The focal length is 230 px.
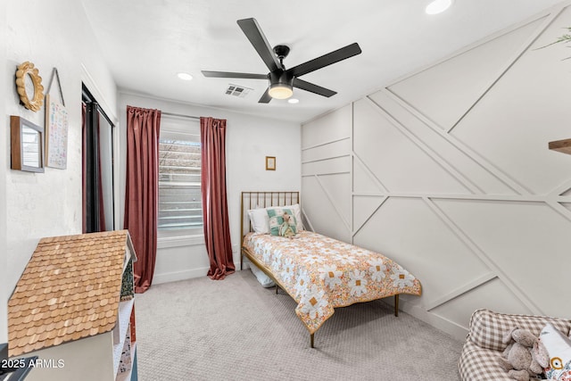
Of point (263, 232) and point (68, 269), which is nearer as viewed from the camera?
point (68, 269)

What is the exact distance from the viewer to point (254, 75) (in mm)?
2002

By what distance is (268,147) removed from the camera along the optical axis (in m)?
4.15

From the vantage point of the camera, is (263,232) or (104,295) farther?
(263,232)

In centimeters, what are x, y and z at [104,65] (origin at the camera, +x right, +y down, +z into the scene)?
(-180, -125, 231)

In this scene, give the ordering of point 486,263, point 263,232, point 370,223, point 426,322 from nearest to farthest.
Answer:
point 486,263, point 426,322, point 370,223, point 263,232

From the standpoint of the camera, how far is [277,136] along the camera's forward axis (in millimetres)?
4242

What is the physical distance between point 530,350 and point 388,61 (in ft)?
8.29

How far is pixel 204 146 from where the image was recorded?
356 cm

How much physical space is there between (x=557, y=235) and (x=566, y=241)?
0.05m

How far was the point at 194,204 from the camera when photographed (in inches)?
144

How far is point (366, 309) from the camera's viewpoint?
2.69 metres

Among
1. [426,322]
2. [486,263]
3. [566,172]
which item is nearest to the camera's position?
[566,172]

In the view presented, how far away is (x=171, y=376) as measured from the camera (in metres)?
1.70

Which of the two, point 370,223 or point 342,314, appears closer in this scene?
point 342,314

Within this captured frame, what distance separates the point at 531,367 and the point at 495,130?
5.46 feet

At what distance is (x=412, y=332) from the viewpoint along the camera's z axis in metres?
2.23

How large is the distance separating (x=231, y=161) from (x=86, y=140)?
2.05 m

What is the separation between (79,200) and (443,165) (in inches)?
119

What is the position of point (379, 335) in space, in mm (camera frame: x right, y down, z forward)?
(882, 1363, 2172)

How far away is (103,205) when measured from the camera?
247 centimetres

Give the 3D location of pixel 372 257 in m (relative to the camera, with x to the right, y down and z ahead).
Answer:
(0.92, 0.71, 2.46)

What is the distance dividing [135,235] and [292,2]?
10.4 ft
